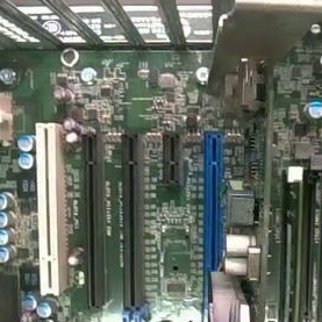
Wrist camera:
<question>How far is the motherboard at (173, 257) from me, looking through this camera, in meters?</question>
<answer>0.24m</answer>
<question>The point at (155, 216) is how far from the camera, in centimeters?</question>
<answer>24cm</answer>
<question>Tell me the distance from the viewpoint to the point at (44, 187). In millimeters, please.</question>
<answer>232mm</answer>
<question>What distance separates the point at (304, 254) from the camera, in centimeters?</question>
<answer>22cm</answer>
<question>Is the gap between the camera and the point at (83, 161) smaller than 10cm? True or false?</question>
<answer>false</answer>
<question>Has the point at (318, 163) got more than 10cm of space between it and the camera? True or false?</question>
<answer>true</answer>
